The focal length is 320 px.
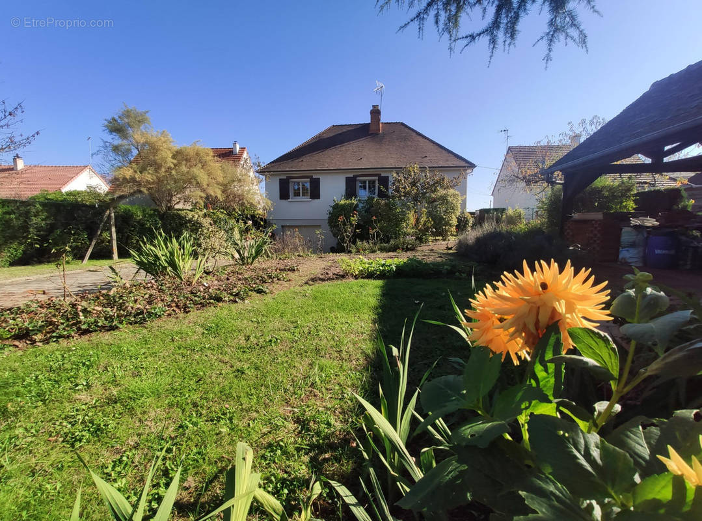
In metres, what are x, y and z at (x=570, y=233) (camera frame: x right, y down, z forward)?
(4.83, -0.59, 7.04)

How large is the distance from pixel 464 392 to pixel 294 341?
237 cm

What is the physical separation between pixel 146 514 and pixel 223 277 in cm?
437

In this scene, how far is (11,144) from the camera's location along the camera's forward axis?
8.82 m

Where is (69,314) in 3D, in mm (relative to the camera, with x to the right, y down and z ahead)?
(-3010, 580, 3422)

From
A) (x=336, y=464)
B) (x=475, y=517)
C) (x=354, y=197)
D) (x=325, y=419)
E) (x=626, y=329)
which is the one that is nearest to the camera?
(x=626, y=329)

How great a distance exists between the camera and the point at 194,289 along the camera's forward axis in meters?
4.41

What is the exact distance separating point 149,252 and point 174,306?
1.72m

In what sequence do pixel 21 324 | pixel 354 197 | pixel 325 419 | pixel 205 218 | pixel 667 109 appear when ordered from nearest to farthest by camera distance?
pixel 325 419, pixel 21 324, pixel 667 109, pixel 205 218, pixel 354 197

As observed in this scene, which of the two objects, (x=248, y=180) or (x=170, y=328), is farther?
(x=248, y=180)

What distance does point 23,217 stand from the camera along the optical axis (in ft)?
32.7

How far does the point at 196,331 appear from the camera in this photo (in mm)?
3172

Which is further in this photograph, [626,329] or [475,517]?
[475,517]

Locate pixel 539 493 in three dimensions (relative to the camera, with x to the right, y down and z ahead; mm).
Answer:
(265, 328, 451)

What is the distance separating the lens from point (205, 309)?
3.94m

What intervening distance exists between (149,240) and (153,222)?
23.3ft

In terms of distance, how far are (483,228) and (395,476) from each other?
9008 millimetres

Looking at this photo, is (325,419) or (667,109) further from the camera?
(667,109)

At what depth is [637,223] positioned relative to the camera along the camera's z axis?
19.8ft

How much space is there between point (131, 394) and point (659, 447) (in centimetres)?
254

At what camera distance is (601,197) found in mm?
9266

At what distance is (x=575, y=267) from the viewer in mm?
5148

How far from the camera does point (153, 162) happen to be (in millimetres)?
13133
